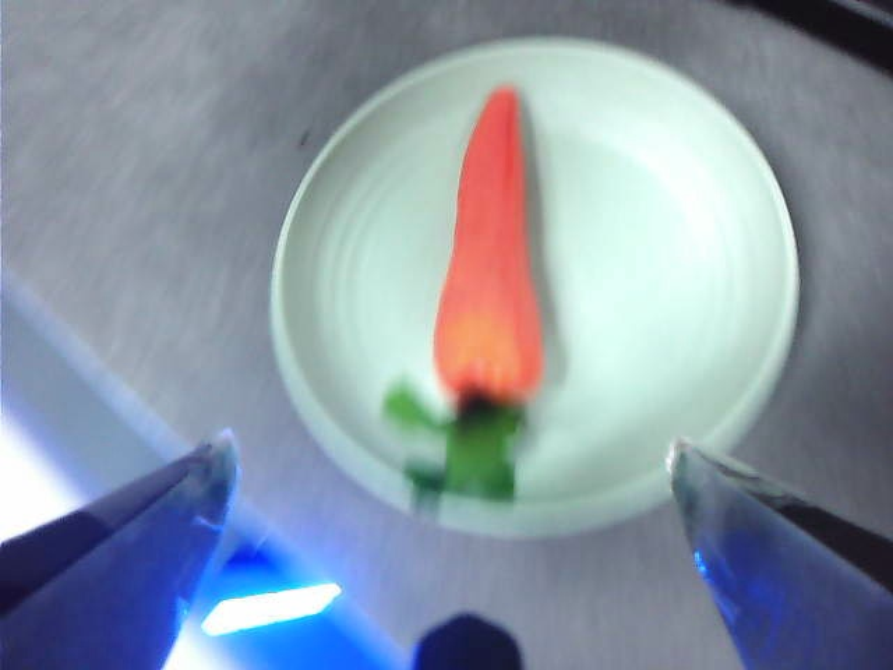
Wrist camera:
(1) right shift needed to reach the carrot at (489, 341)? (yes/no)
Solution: Yes
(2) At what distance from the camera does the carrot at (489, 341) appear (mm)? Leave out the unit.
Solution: 220
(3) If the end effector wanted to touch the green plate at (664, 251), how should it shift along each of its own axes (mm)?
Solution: right: 85; up: 11; forward: 135
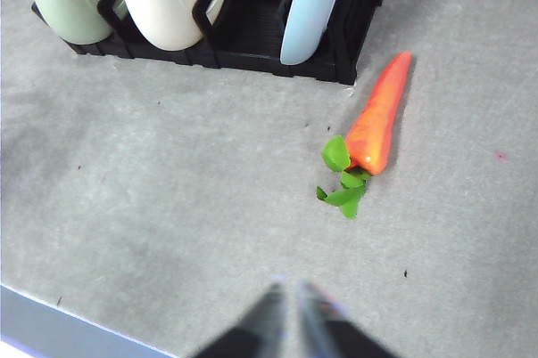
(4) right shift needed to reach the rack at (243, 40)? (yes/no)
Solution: No
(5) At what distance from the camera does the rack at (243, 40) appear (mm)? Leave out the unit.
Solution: 465
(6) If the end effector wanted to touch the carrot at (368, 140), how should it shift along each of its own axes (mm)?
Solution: right: 66; up: 4; forward: 234
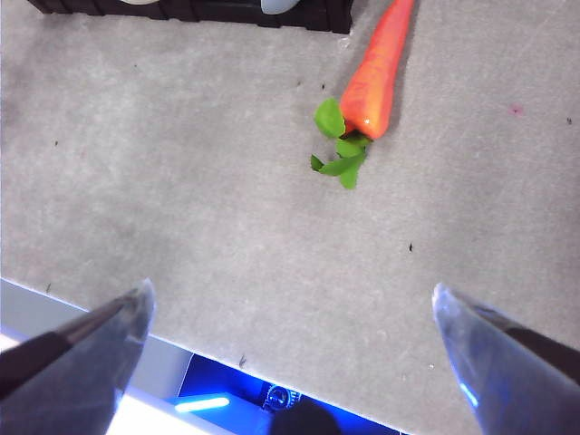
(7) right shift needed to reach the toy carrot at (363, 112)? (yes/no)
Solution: Yes
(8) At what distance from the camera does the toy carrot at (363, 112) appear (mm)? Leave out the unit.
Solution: 314
